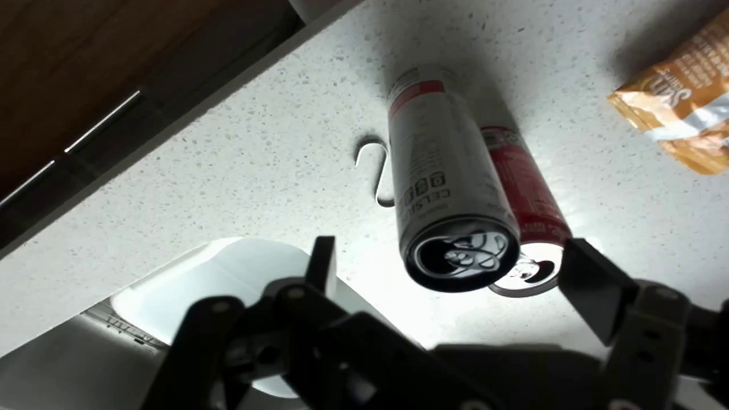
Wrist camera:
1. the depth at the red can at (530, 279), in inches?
10.3 in
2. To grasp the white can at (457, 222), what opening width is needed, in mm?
52 mm
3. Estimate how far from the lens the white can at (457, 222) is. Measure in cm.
18.2 cm
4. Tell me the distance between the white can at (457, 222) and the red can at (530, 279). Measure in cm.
10.8 cm
